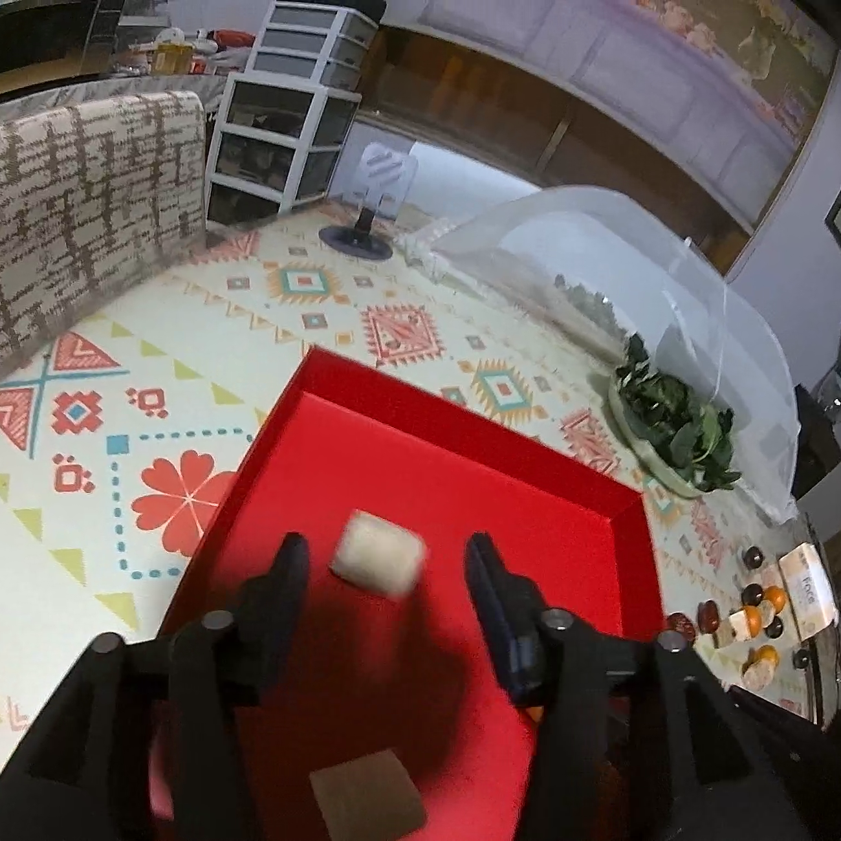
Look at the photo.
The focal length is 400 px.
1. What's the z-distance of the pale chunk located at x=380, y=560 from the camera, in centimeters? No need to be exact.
Estimated at 15 centimeters.
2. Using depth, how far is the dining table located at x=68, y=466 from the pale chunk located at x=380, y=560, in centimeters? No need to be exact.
It comes to 15 centimeters.
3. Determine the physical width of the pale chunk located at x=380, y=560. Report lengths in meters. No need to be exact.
Close to 0.04 meters.
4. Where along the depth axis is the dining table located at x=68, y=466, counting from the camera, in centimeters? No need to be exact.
About 15 centimeters from the camera.
